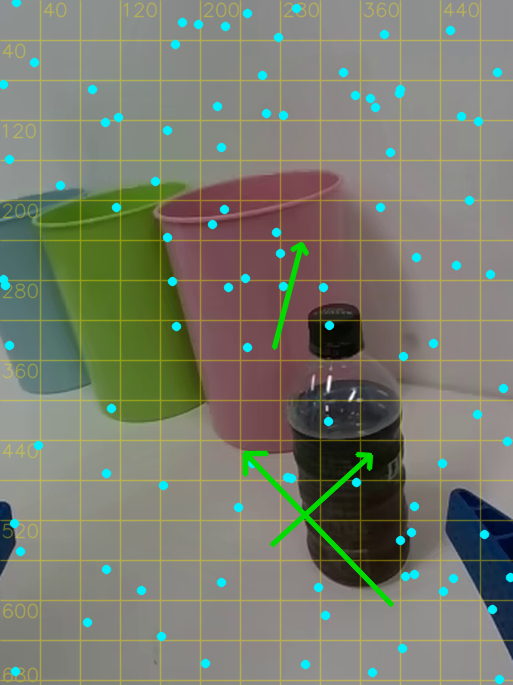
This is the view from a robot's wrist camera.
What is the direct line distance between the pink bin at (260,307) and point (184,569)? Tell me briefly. Roughly 207 millimetres.
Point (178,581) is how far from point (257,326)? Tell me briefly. Roughly 203 millimetres in a straight line.
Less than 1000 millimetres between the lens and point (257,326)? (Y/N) Y.
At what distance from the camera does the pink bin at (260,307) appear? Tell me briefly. 475 millimetres or so.
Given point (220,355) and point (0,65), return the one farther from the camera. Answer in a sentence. That's point (0,65).
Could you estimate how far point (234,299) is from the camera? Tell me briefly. Depth: 475 millimetres.
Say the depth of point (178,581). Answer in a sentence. I'd estimate 411 millimetres.
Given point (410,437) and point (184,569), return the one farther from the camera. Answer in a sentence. Point (410,437), it's more distant.
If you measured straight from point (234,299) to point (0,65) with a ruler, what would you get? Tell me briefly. 535 millimetres or so.
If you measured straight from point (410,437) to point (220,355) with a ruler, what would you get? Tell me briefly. Roughly 184 millimetres.
